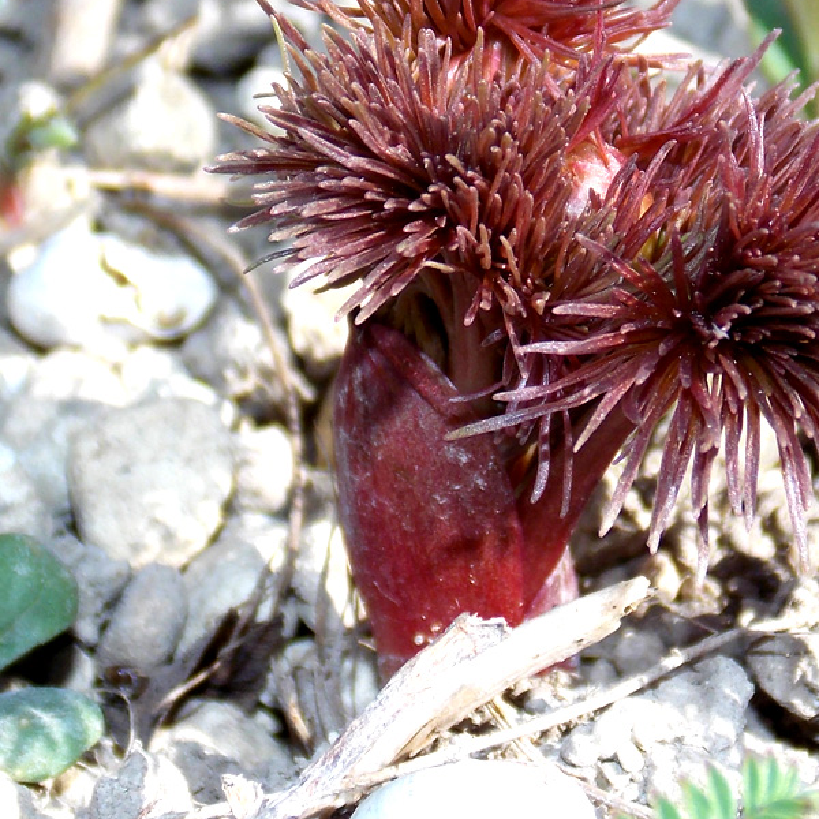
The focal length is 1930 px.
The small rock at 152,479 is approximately 1.6 cm in width.
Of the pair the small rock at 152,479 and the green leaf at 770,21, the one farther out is the green leaf.
